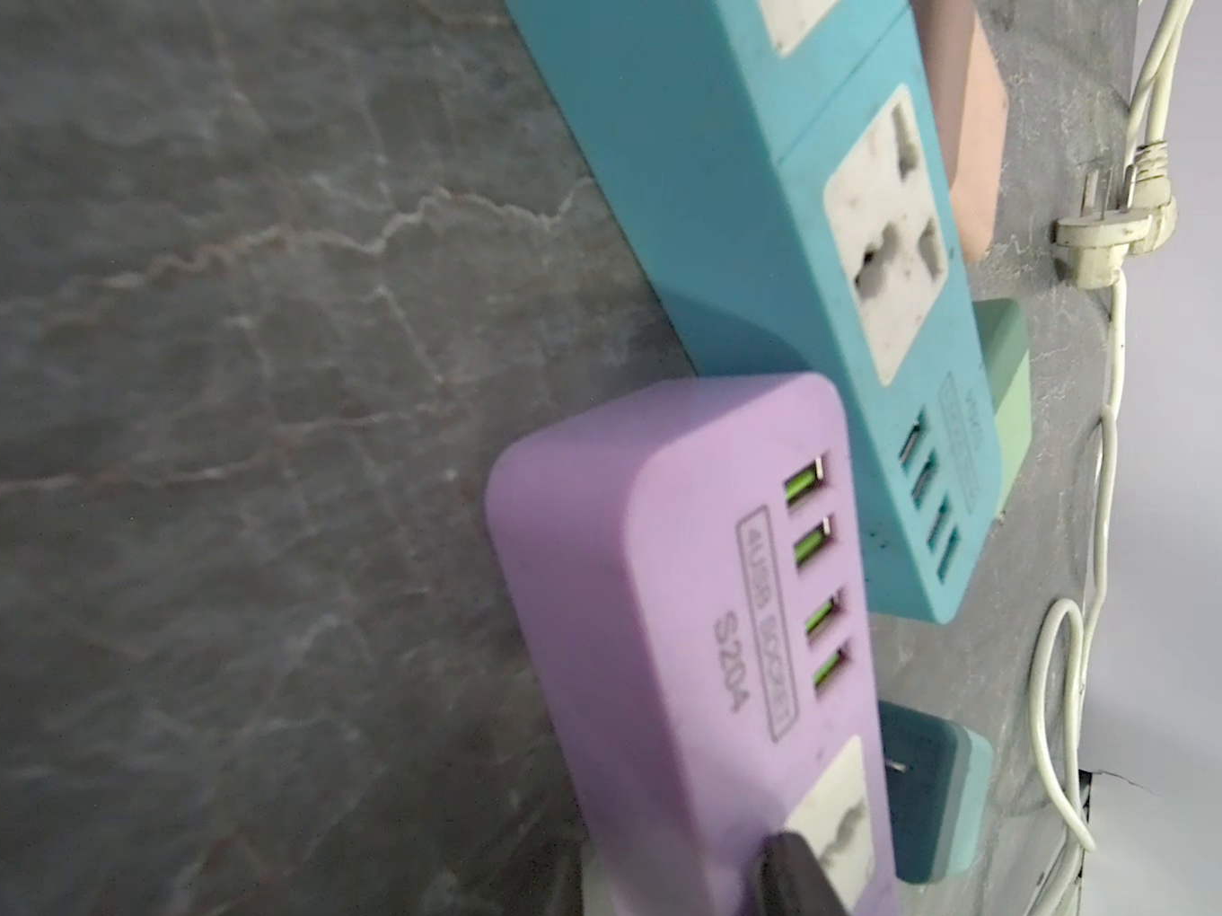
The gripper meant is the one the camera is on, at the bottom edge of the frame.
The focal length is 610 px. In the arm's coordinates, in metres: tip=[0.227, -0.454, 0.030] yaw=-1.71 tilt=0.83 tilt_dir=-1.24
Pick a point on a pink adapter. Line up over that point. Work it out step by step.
Pink adapter: at (668, 510)
Where the gripper would land: (652, 879)
Error right in the picture ~ -0.011 m (measured in the arm's xy plane; from this camera angle, the point appears right of the landing spot)
Error up in the picture ~ 0.056 m
Picture right, in the arm's axes = (cos(yaw), sin(yaw)) = (cos(-1.71), sin(-1.71)) = (-0.139, -0.990)
Picture up, in the arm's axes = (-sin(yaw), cos(yaw)) = (0.990, -0.139)
Move = error right * picture right + error up * picture up = -0.011 * (-0.139, -0.990) + 0.056 * (0.990, -0.139) = (0.057, 0.003) m
Target = tip + move = (0.227, -0.454) + (0.057, 0.003) = (0.284, -0.451) m
Distance to move = sqrt(0.057**2 + 0.003**2) = 0.057 m
Lined up before the move (within 0.02 m)? 0.057 >= 0.02, so no
